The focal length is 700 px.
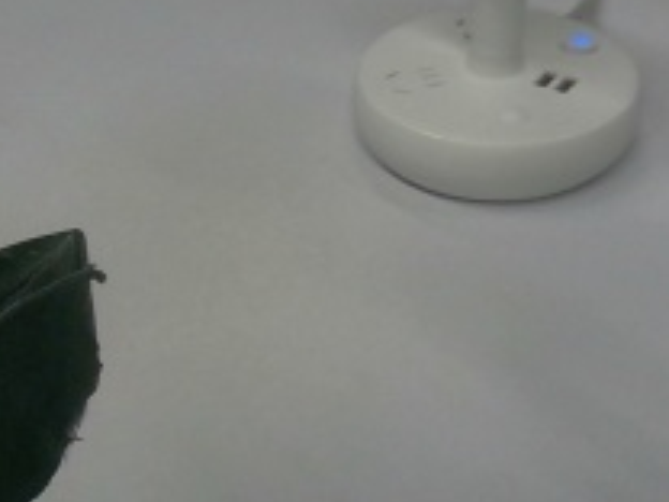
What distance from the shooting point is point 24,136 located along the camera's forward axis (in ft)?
1.076

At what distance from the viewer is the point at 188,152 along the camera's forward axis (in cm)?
30.8

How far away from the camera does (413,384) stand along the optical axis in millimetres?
211

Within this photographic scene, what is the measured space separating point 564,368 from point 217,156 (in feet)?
0.562

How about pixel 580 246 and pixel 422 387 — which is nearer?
pixel 422 387

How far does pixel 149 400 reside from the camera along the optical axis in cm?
21.5

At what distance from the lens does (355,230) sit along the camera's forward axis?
0.263 metres

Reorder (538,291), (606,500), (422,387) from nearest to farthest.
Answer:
1. (606,500)
2. (422,387)
3. (538,291)

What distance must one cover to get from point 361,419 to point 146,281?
9.7 centimetres

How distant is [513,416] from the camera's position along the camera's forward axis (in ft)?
0.654

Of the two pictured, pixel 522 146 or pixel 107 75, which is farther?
pixel 107 75

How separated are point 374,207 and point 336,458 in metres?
0.107

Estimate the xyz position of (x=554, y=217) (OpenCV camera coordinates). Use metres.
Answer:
(0.083, -0.013, 0.259)

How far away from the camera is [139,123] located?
1.077 ft

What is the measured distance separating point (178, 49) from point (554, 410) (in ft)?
0.919

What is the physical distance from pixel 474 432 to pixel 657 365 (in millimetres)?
61

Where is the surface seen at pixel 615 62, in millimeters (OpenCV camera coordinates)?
(116, -77, 279)

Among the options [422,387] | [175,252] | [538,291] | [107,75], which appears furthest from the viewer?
[107,75]

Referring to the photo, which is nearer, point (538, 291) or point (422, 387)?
point (422, 387)

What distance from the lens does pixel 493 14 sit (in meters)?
0.262

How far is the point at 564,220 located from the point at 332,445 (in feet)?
0.405

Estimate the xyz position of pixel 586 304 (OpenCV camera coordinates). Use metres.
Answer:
(0.083, 0.017, 0.227)

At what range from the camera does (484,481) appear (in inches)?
7.34
